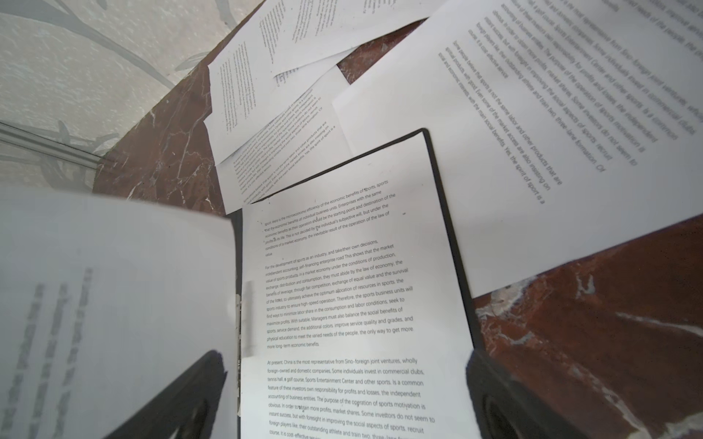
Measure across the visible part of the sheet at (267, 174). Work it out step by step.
Physical size ≈ 17.9 cm
Edge pixels: (225, 211), (336, 116)
Apparent size = sqrt((336 - 225)^2 + (211 - 116)^2) = 146 px
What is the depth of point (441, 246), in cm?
17.8
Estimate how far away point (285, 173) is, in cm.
27.7
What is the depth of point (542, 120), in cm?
16.2
